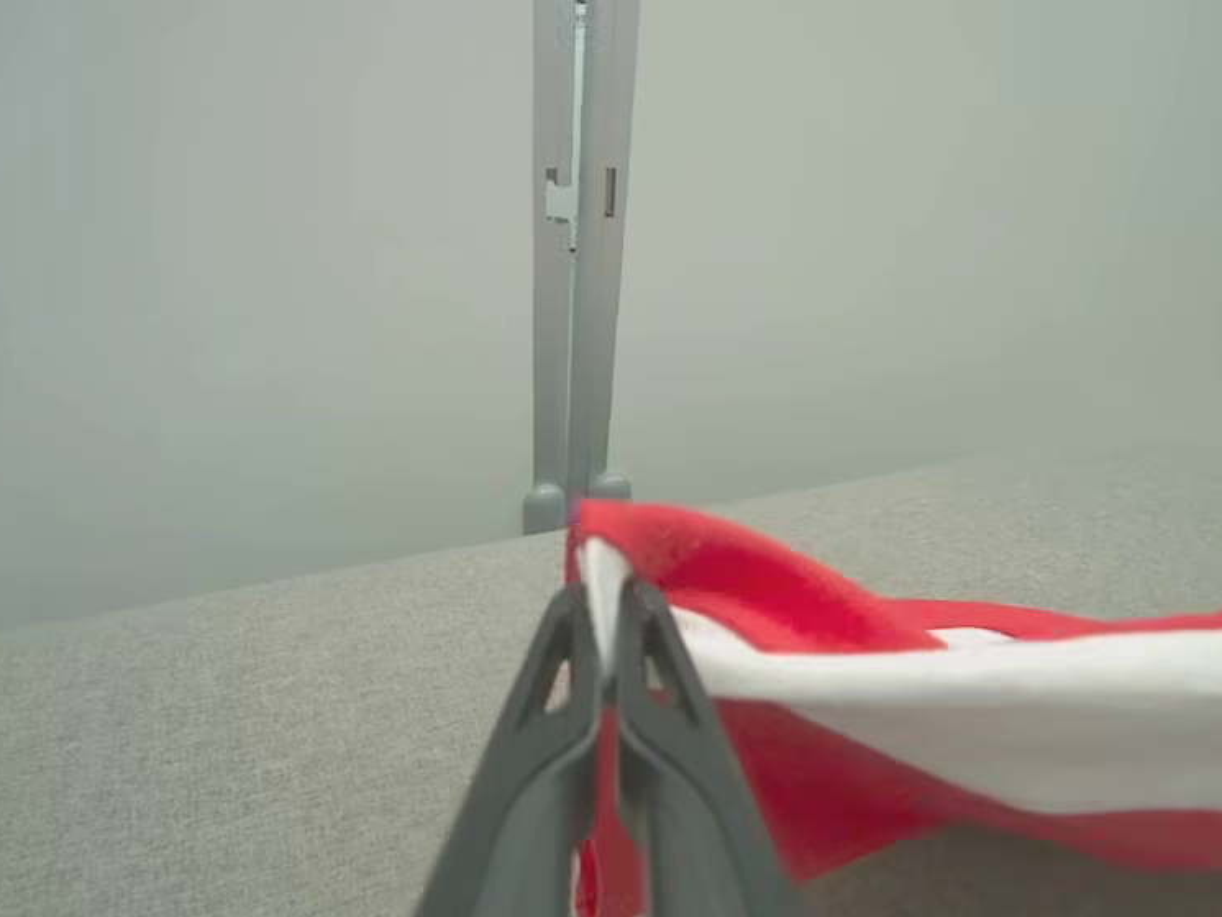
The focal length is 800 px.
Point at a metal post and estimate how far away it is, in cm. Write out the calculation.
Position in the image: (592, 246)
Endpoints: (533, 266), (622, 268)
Apparent size = √((622 − 533)² + (268 − 266)²) = 89 px
True size ≈ 7.3 cm
Distance = focal length × true size / apparent size = 800 × 7.3 / 89 = 65.6 cm
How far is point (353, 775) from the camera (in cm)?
26.7
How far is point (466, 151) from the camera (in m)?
0.56
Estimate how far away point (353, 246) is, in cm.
56.8
